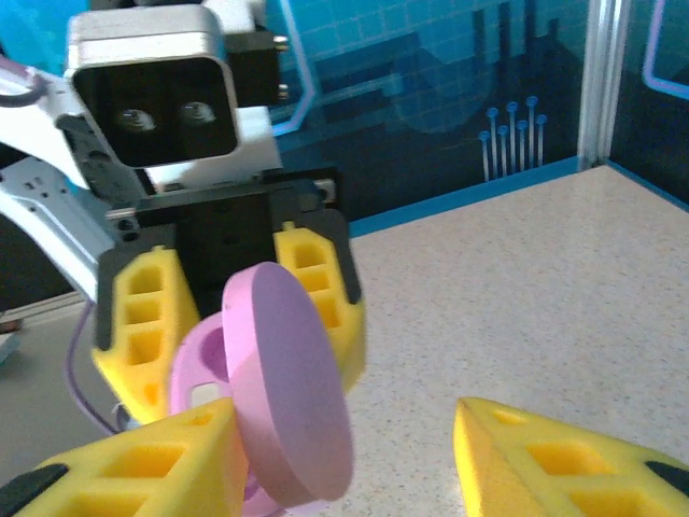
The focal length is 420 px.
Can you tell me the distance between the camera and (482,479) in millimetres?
75

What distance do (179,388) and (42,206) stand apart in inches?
16.07

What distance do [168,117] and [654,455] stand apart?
0.457ft

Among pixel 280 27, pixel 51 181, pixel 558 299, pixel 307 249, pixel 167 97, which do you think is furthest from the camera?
pixel 280 27

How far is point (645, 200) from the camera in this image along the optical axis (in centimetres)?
66.6

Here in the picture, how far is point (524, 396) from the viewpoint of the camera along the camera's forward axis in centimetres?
45.3

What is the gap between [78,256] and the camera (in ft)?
1.45

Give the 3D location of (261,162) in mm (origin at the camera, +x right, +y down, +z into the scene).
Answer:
(-35, -42, 175)

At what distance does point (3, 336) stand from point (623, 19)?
1179 millimetres

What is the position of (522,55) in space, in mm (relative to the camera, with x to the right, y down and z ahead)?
(303, -356, 717)

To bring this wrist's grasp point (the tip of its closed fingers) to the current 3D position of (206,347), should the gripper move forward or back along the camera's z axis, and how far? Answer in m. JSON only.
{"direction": "forward", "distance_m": 0.029}

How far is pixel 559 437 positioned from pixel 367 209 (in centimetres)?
78.3

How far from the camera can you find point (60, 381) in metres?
0.66

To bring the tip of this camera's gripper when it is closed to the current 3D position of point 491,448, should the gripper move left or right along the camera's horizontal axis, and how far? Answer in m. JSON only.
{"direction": "right", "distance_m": 0.023}

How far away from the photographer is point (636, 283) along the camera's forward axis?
539 mm

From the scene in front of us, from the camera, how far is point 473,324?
0.55m

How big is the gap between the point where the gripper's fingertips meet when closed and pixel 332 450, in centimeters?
1.0

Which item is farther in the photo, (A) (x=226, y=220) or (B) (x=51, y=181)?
(B) (x=51, y=181)

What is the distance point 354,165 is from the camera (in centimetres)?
78.6

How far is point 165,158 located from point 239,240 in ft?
0.15

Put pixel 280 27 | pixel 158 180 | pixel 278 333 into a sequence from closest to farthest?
pixel 278 333
pixel 158 180
pixel 280 27

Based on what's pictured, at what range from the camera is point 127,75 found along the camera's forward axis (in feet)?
0.37

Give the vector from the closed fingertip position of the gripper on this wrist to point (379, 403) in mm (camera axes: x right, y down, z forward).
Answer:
(38, 129, 399)

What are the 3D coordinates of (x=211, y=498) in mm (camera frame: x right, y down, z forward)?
(-22, 39, 69)

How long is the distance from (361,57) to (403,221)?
0.29m

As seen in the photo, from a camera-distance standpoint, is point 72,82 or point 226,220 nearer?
point 72,82

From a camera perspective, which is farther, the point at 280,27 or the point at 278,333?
the point at 280,27
